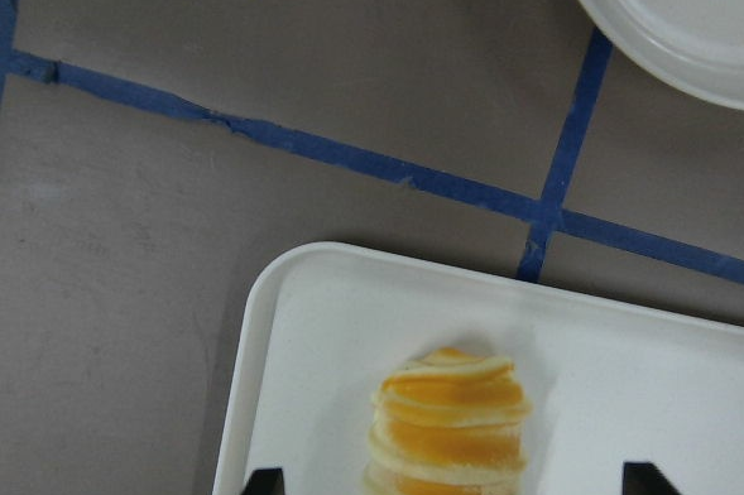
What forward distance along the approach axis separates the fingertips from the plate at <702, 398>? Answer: Along where the gripper points, the separation between its tips and the plate at <702, 398> is 101 mm.
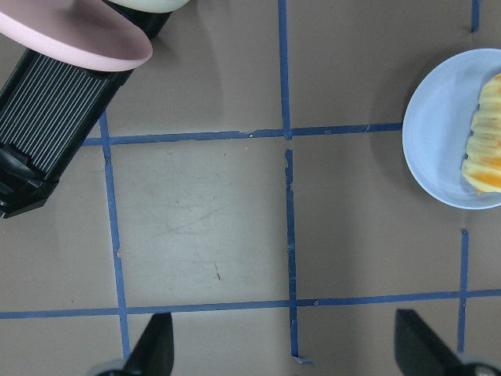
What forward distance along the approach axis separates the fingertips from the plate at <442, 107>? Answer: Along where the gripper points, the separation between its tips and the plate at <442, 107> is 332 mm.
